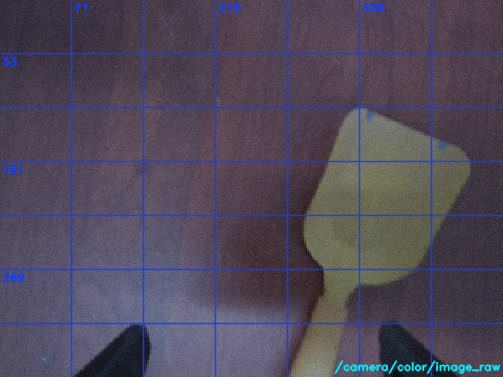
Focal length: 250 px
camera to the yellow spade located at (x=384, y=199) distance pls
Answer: approx. 14.4 cm
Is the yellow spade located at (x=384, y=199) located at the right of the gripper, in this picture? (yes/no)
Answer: yes
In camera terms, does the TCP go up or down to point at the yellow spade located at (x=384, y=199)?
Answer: up
